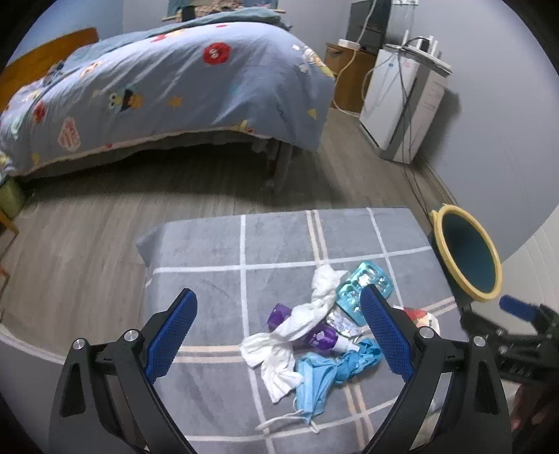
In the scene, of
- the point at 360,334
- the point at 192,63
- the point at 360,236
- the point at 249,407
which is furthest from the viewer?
the point at 192,63

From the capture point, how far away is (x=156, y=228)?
34.4 centimetres

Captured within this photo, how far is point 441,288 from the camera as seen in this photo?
31.1 cm

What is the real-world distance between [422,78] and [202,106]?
922mm

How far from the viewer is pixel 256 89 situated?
1.579ft

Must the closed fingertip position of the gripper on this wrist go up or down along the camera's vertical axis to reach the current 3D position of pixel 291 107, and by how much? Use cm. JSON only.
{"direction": "up", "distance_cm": 37.5}

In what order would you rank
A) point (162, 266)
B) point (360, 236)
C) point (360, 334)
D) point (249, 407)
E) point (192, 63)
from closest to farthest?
point (249, 407) → point (360, 334) → point (162, 266) → point (360, 236) → point (192, 63)

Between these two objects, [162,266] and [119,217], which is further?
[119,217]

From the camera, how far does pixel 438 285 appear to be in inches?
12.41

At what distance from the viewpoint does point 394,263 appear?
34.3cm

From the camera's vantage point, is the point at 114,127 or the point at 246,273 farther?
the point at 114,127

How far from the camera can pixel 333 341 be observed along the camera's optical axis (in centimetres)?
23.8

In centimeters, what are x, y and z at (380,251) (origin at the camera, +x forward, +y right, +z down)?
(35.6, 18.1, 3.7)

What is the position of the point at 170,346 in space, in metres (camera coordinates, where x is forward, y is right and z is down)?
(0.072, -0.046, 0.049)

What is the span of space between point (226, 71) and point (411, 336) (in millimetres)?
652

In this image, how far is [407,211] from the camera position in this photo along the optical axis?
42.6cm

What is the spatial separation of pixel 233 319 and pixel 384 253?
0.277m

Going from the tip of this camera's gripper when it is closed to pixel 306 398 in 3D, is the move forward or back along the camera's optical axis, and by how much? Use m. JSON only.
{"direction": "forward", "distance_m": 0.053}

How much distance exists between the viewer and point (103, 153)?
59.5 centimetres

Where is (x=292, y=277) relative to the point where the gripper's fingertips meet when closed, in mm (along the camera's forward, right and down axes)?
(183, 19, 34)

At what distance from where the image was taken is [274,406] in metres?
0.198

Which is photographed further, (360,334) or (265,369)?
(360,334)

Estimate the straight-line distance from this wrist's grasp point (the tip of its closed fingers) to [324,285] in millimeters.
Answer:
161

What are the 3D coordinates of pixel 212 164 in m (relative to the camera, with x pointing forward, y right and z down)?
(0.806, -0.269, -0.265)

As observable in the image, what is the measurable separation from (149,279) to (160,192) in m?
0.508

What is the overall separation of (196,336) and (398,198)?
0.896 m

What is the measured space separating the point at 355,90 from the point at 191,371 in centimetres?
169.8
